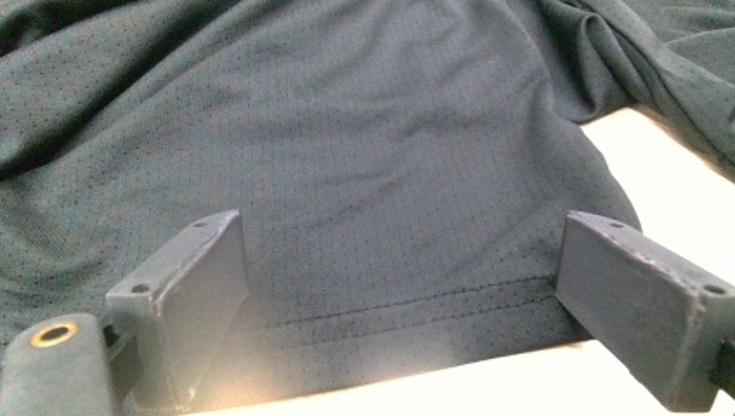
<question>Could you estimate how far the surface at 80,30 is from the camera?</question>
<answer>Roughly 0.117m from the viewpoint.</answer>
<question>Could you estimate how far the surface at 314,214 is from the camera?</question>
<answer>Roughly 0.110m from the viewpoint.</answer>
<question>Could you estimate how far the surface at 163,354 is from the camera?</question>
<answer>Roughly 0.060m from the viewpoint.</answer>
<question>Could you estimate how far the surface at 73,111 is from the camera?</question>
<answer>Roughly 0.112m from the viewpoint.</answer>
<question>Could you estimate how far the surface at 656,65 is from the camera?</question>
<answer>Roughly 0.120m from the viewpoint.</answer>
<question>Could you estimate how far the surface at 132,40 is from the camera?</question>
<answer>Roughly 0.122m from the viewpoint.</answer>
